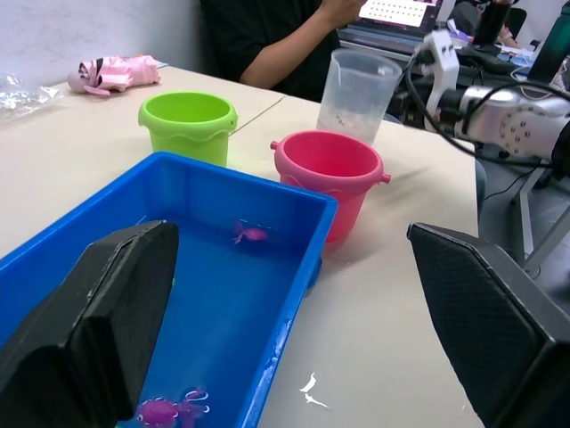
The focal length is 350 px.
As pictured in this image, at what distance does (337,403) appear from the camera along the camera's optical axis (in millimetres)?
255

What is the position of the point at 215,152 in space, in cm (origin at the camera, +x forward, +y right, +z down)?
(41.7, -7.9, -7.3)

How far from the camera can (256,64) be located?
872 mm

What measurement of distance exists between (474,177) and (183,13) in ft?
2.60

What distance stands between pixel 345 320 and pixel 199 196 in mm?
189

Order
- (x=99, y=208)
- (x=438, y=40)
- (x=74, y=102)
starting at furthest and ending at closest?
(x=74, y=102), (x=438, y=40), (x=99, y=208)

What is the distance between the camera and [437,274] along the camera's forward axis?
0.282 ft

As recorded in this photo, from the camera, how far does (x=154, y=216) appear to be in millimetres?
360

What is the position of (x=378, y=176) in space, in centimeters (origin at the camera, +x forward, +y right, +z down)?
(35.6, 9.8, -3.8)

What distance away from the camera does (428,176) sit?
553 mm

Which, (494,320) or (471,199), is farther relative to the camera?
(471,199)

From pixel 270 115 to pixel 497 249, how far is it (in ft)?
2.15

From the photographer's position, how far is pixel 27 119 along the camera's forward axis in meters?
0.57

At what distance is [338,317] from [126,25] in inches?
31.82

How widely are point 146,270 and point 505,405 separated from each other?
0.07 m

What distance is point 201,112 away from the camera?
0.48 metres

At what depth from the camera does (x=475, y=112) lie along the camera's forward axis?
40.5 centimetres

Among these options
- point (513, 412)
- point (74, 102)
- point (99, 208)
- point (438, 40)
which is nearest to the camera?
point (513, 412)

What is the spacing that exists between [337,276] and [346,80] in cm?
26.7

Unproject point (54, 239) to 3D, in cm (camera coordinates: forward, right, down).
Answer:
(25.3, -16.4, 1.8)

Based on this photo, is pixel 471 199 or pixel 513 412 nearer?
pixel 513 412

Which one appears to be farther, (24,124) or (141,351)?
(24,124)

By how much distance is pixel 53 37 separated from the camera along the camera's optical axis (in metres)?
0.68
